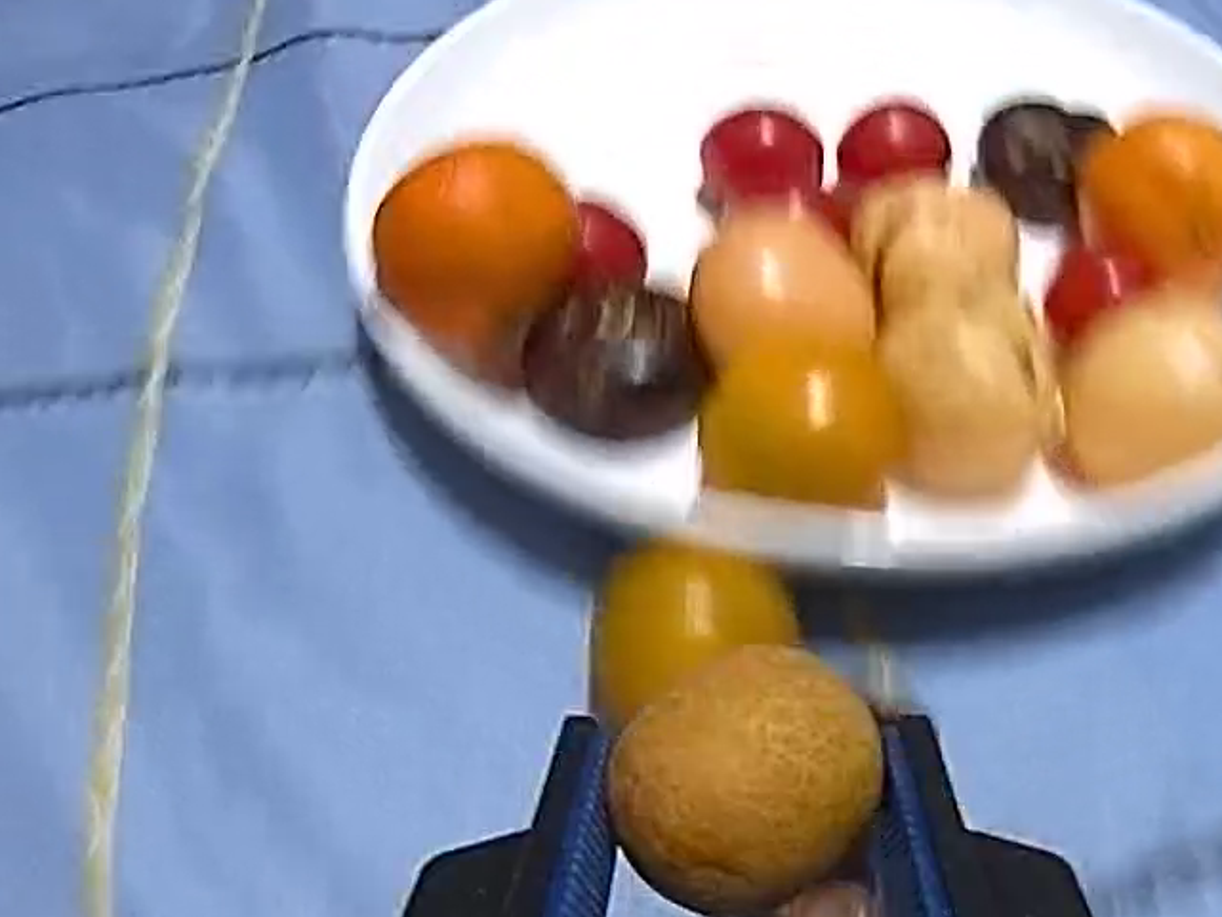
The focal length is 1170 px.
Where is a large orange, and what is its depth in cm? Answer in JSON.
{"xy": [477, 229], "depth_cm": 22.9}
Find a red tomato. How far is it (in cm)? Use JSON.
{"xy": [1093, 281], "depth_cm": 25.4}
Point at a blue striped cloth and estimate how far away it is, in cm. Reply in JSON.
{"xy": [107, 643], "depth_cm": 22.8}
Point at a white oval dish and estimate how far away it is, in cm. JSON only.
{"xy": [616, 58], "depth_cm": 34.4}
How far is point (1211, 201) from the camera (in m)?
0.260
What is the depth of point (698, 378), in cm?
24.7
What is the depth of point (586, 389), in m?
0.241
